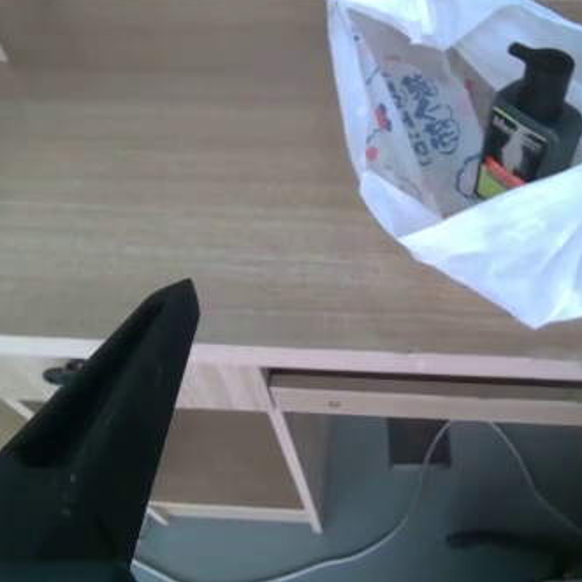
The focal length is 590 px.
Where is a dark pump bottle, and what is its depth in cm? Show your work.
Pixel: (535, 125)
Endpoints: (490, 118), (580, 135)
Apparent span = sqrt((580 - 490)**2 + (135 - 118)**2) = 92 px
Real span ~ 6.1 cm
Depth = focal length * real span / apparent span = 590 * 6.1 / 92 = 39.1 cm
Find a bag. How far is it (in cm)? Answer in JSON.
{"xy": [538, 247], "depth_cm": 34.6}
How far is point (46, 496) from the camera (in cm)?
7.5
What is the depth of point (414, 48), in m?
0.539
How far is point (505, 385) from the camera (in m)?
0.471
